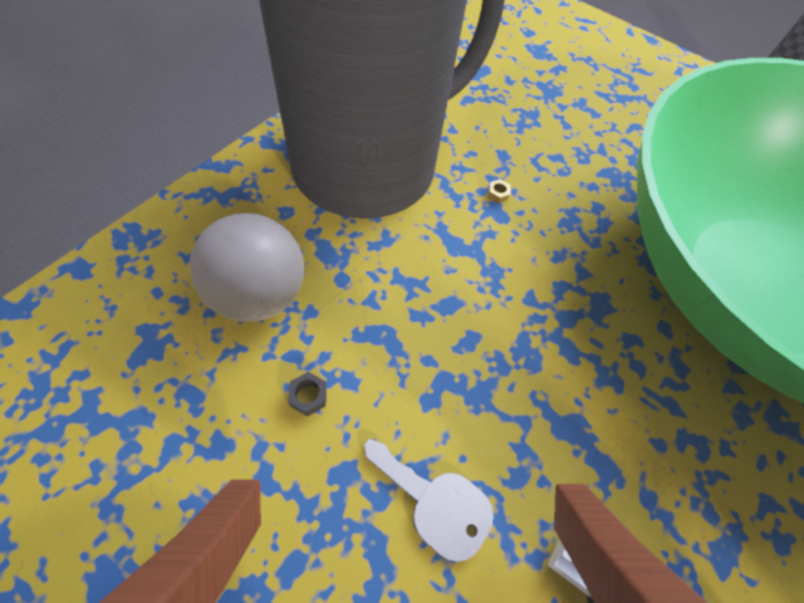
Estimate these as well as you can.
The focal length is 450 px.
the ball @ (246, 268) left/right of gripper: Left.
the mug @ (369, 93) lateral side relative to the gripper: Left.
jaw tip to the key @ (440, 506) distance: 2.4 cm.
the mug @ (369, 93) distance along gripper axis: 3.3 cm.
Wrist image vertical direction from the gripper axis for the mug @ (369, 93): Up.
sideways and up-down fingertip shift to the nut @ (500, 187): 4.5 cm to the right, 10.6 cm up.
